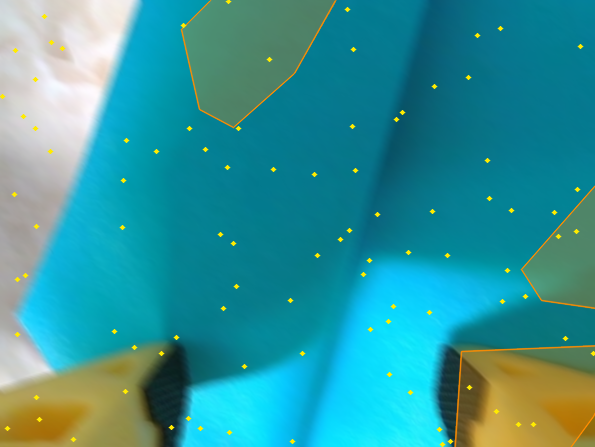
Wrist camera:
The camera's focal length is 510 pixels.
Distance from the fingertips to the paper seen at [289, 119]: 4.6 centimeters.
